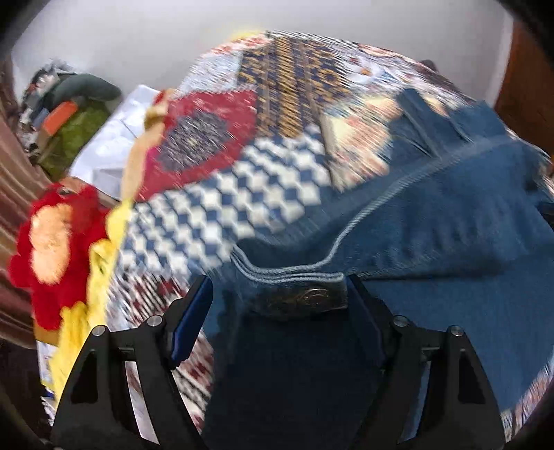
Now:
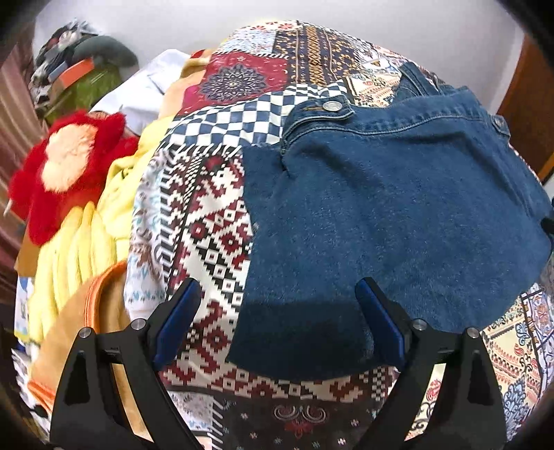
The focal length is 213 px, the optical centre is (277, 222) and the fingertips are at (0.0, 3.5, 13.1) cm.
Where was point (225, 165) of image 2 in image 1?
[178, 293]
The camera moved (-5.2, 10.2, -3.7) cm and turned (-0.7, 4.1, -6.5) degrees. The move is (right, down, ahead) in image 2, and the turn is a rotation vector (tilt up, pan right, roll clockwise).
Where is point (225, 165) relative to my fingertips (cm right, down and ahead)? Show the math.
Same point in image 1: (178, 293)
Lens distortion: too large to triangulate
Depth by eye ≈ 19.1 cm
Right of the camera ≈ -4.9 cm
Down from the camera ≈ -5.4 cm
From the fingertips = (right, down, depth) - fingertips = (-4.9, -5.4, 19.1) - (0.0, 3.5, 13.1) = (-4.9, -8.9, 6.0) cm
Between the fingers? no
